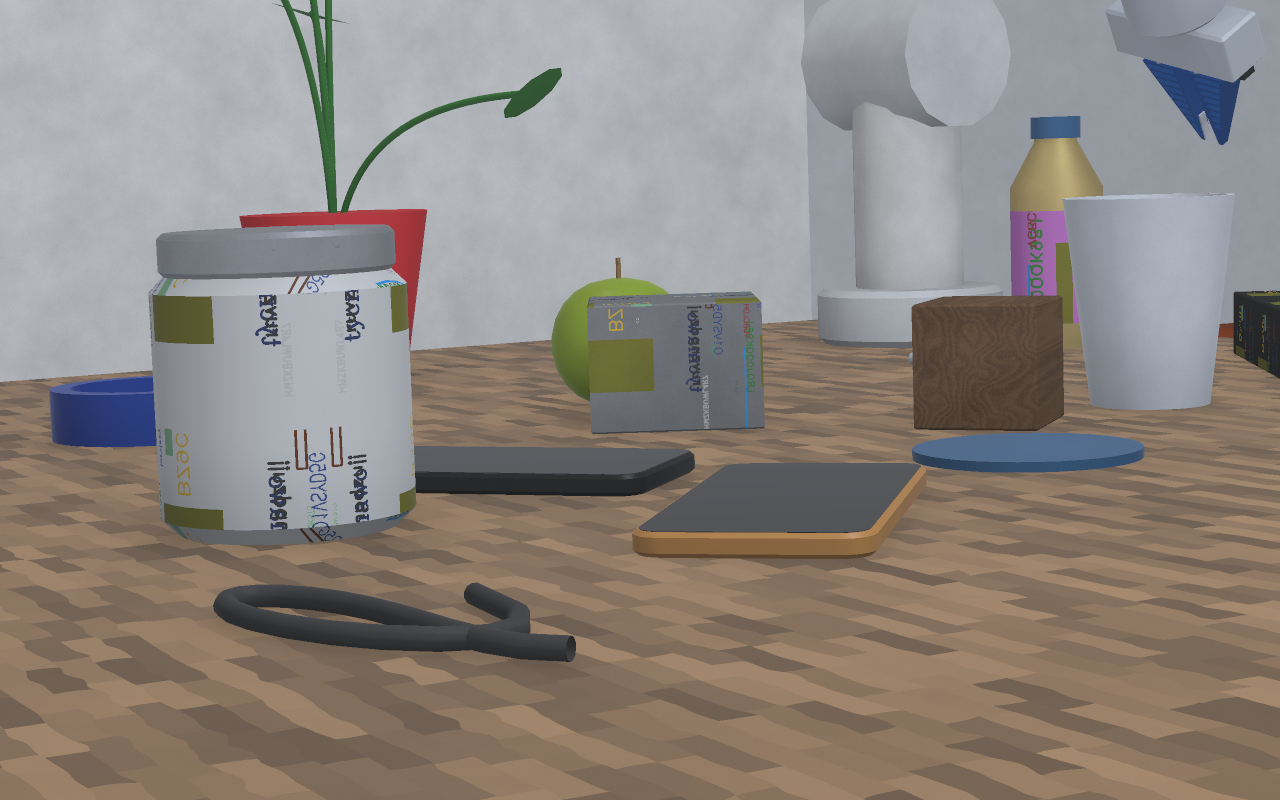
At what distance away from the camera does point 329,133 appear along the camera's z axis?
1339 millimetres

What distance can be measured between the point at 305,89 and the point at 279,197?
0.257 ft

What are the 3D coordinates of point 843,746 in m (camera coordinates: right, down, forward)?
(0.043, 0.073, 0.490)

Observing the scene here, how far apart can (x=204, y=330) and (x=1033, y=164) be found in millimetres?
758

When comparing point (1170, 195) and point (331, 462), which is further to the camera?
point (1170, 195)

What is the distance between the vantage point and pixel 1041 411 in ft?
3.33

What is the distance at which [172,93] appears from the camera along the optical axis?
159.3 cm

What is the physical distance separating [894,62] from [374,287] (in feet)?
2.34

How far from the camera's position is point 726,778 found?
468 millimetres

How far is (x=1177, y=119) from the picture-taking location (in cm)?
474.2

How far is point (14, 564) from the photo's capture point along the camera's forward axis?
2.472ft

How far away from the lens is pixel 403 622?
0.62 m

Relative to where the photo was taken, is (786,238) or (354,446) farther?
(786,238)

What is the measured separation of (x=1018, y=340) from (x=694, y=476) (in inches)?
7.25

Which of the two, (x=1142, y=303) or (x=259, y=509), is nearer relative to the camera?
(x=259, y=509)

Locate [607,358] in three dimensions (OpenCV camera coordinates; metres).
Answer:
(-0.015, -0.019, 1.049)

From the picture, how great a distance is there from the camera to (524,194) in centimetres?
173.1
